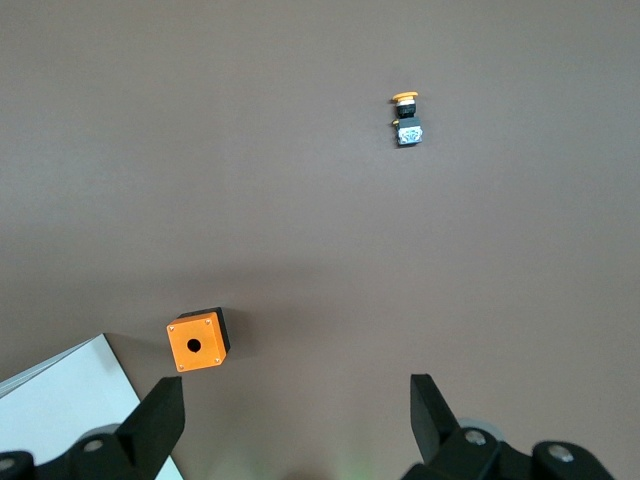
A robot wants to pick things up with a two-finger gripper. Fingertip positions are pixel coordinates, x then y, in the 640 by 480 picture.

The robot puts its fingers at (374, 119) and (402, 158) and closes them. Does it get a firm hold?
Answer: No

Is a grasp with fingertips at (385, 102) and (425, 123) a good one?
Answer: Yes

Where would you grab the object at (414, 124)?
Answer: [[387, 123], [422, 118]]

